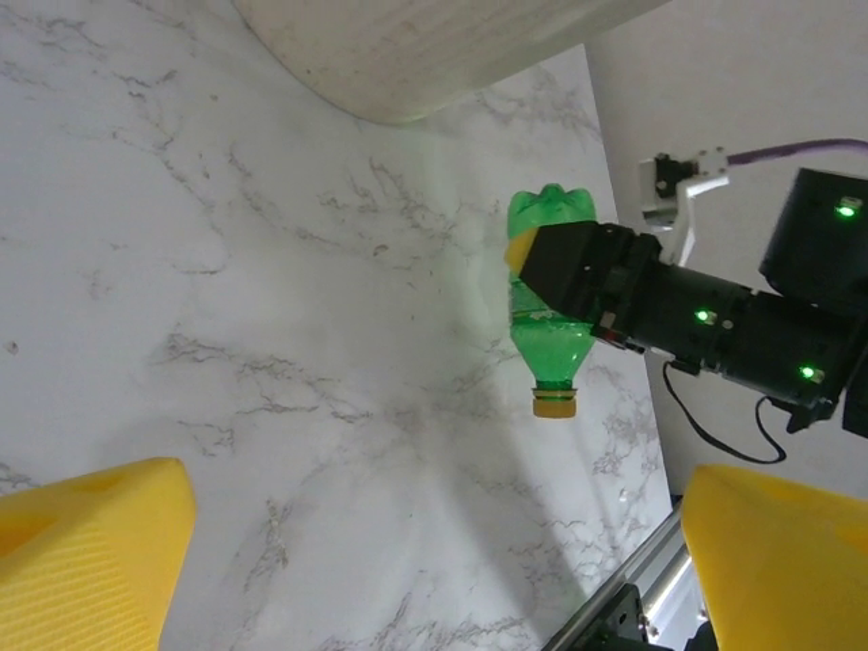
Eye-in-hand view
the green plastic bottle at 552,342 lateral offset from jaws	76 millimetres right
the green plastic bottle at 552,342 along-axis offset from the gripper tips	238 millimetres
